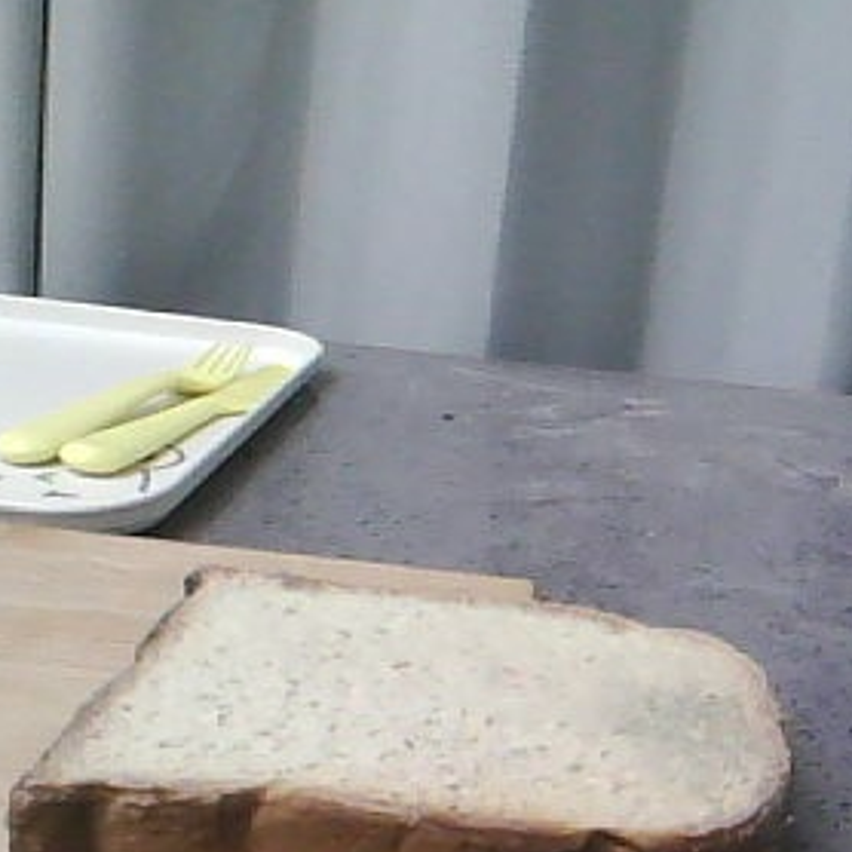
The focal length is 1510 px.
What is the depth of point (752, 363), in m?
0.760
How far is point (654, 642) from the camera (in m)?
0.346
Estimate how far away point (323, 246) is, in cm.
76.1
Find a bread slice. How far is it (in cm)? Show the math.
Position in the image: (424, 752)
Opposite edges: (76, 717), (787, 779)
Apparent size = sqrt((787 - 76)**2 + (779 - 717)**2) = 714 px
Actual size ~ 13.6 cm
Distance = focal length * actual size / apparent size = 1510 * 13.6 / 714 = 28.8 cm
